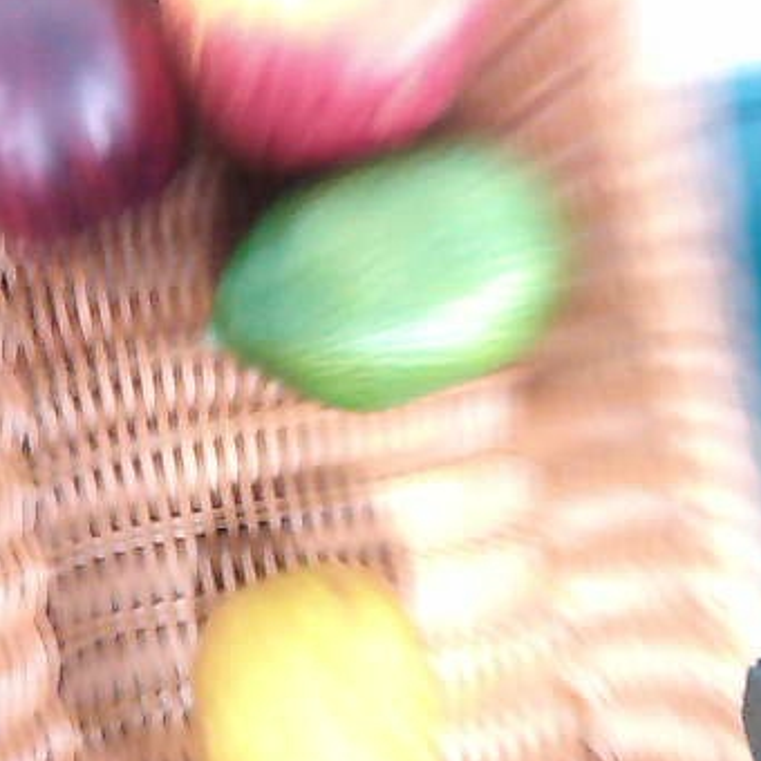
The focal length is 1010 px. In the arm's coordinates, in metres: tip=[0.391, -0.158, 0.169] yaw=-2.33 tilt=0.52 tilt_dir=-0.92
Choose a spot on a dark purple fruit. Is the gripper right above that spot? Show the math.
Dark purple fruit: at (39, 90)
Where the gripper would land: (339, 656)
Offset right in the image ≈ -0.061 m
Offset up in the image ≈ 0.114 m
Image right, in the arm's axes = (cos(yaw), sin(yaw)) = (cos(-2.33), sin(-2.33)) = (-0.688, -0.725)
Image up, in the arm's axes = (-sin(yaw), cos(yaw)) = (0.725, -0.688)
Move = offset right × image right + offset up × image up = -0.061 × (-0.688, -0.725) + 0.114 × (0.725, -0.688) = (0.125, -0.034) m
Target = tip + move = (0.391, -0.158) + (0.125, -0.034) = (0.516, -0.192) m
Length of the move = √(0.125² + (-0.034)²) = 0.130 m
Lined up (within 0.02 m)? 0.130 ≥ 0.02, so no
